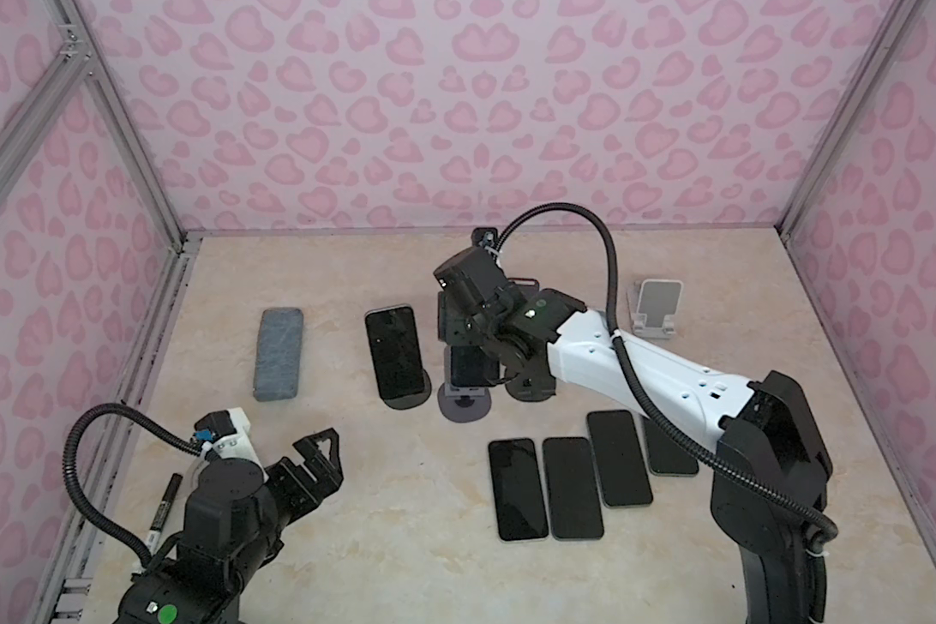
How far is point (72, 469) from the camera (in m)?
0.524
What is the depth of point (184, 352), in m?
1.055
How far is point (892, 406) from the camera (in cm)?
101.0
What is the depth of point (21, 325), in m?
0.848
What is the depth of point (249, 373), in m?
1.013
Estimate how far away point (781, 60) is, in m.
1.001
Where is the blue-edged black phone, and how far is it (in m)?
(576, 512), 0.875 m
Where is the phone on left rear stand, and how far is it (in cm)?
(393, 333), 91.0 cm
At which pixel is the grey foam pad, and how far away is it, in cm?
(278, 351), 102.0 cm
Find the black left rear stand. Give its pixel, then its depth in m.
(400, 388), 0.943 m
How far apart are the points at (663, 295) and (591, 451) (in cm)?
28.2
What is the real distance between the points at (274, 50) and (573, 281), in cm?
63.1
